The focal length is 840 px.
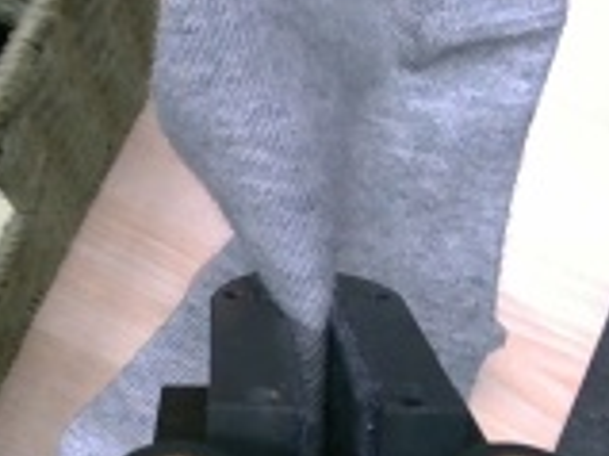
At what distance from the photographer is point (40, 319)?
298mm

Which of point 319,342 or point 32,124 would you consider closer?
point 319,342

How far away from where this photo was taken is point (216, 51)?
9.4 cm

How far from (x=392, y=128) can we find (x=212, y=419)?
0.09 metres

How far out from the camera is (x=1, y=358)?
27.5 centimetres

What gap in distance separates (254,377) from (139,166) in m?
0.24

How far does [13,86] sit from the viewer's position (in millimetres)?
192

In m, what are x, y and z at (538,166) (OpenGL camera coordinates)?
(0.087, 0.022, -0.326)

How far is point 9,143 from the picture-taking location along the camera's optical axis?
0.20m

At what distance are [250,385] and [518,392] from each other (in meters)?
0.25

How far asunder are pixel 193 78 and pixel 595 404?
3.261 ft

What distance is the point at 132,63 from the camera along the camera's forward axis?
280 millimetres

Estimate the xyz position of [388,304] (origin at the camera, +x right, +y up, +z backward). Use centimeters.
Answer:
(1.1, -1.0, -10.9)

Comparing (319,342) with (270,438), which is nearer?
(270,438)

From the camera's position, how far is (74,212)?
11.31 inches

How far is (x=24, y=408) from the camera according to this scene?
29.2cm
